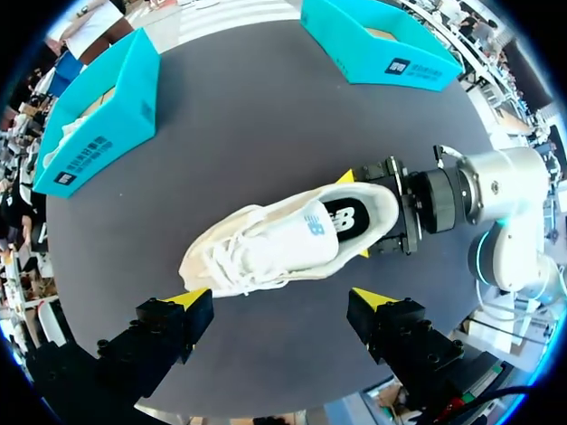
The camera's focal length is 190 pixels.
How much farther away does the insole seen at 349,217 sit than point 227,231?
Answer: 4.2 cm
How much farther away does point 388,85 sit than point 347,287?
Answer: 5.3 cm
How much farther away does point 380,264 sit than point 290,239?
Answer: 9.7 cm
